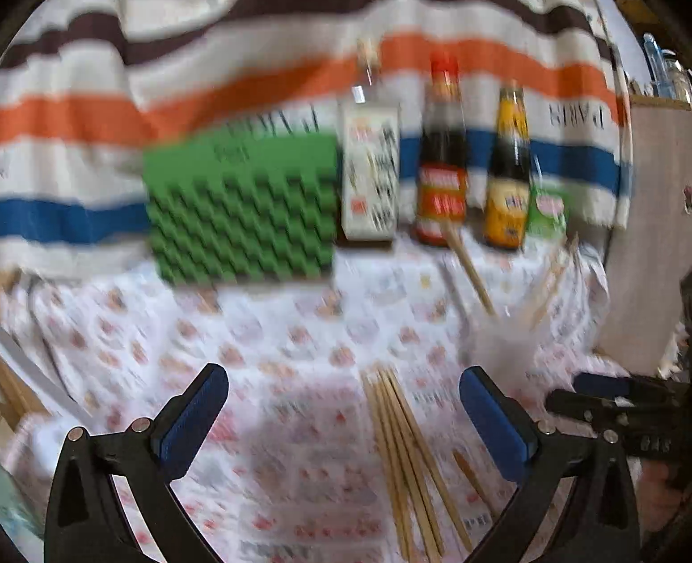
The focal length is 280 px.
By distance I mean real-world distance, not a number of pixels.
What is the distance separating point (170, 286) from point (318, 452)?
0.224 meters

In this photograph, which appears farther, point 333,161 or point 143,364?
point 143,364

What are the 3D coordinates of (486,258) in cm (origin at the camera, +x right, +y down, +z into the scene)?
(17.8, -2.9, 31.6)

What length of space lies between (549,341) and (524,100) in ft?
1.291

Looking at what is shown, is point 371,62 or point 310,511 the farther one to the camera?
point 371,62

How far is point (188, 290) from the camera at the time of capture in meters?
0.253

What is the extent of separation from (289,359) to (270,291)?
9.1cm

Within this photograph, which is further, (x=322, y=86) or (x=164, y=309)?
(x=322, y=86)

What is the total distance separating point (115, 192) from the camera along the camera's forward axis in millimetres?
222

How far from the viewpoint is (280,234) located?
0.752 feet

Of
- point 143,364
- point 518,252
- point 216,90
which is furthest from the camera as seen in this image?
point 518,252

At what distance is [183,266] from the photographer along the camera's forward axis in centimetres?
22.3

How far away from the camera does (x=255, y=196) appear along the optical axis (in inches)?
8.34

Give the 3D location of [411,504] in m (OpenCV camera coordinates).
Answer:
(0.054, 0.181, 0.165)

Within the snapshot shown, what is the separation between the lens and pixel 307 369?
320mm

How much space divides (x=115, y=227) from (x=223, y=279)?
17.8cm

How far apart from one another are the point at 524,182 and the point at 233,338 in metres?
0.410

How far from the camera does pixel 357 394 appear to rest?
0.301 metres

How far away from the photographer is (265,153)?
198mm

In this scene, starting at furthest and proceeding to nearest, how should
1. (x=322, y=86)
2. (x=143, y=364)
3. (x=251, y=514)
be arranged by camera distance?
(x=322, y=86), (x=143, y=364), (x=251, y=514)

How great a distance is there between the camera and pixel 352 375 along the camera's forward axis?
33.0 cm

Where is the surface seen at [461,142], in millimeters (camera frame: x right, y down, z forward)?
(140, -168, 281)

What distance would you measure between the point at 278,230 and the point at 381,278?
0.121m
